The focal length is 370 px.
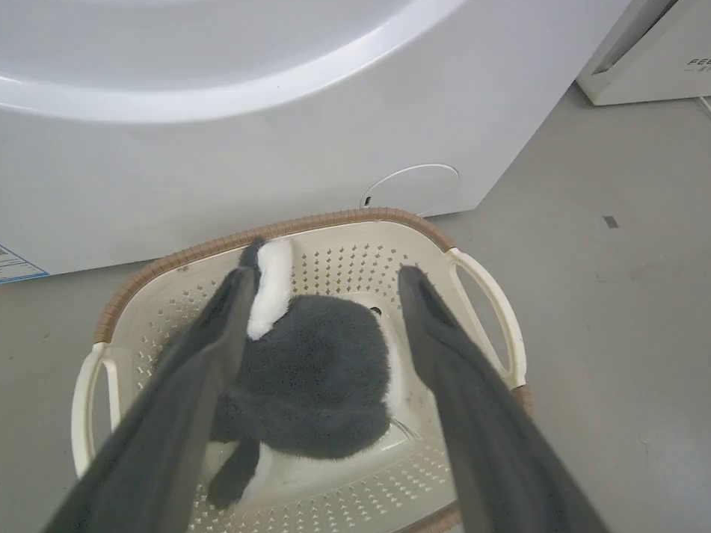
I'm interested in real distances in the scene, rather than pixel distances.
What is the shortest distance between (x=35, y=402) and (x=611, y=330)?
26.38 inches

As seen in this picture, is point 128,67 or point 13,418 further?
point 13,418

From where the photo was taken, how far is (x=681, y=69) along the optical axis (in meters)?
0.579

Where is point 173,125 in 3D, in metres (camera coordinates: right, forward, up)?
(-0.129, 0.250, 0.100)

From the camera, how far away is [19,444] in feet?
1.142

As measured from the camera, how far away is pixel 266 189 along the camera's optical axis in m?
0.341

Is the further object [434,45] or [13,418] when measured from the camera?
[13,418]

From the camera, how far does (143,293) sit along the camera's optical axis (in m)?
0.287

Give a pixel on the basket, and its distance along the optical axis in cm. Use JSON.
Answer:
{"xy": [337, 220], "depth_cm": 32.1}

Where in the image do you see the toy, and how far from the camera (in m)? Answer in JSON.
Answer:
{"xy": [315, 378], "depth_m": 0.293}

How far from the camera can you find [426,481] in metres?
0.295

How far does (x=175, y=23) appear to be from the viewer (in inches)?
8.21

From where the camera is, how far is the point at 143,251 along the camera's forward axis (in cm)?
39.3

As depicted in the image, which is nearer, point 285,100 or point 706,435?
point 285,100

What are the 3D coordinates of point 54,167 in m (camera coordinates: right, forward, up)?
(-0.227, 0.256, 0.074)

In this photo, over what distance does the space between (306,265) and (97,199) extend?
193mm

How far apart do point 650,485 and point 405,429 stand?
0.883 ft

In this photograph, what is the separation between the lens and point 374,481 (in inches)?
13.49

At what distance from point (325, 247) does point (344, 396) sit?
0.443 ft
